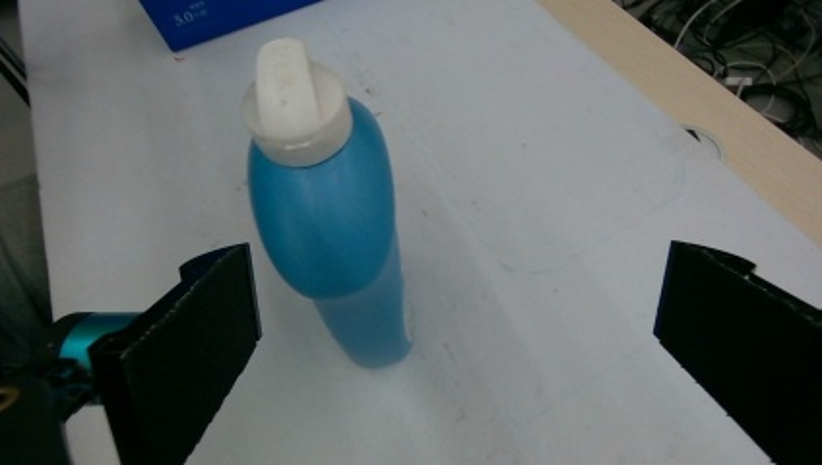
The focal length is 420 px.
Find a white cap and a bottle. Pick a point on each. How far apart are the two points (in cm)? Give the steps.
White cap: pixel (295, 103), depth ≈ 12.1 cm
Bottle: pixel (320, 185), depth ≈ 13.6 cm
Gap in the image plane ≈ 2.2 cm
Depth gap = 13.6 − 12.1 = 1.5 cm
Straight-line distance = √(gap in the image plane² + depth gap²) = √(2.2² + 1.5²) = 2.7 cm
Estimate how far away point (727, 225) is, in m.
0.306
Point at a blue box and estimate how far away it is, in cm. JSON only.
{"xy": [189, 20], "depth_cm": 41.4}
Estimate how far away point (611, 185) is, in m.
0.329
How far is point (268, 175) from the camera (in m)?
0.136
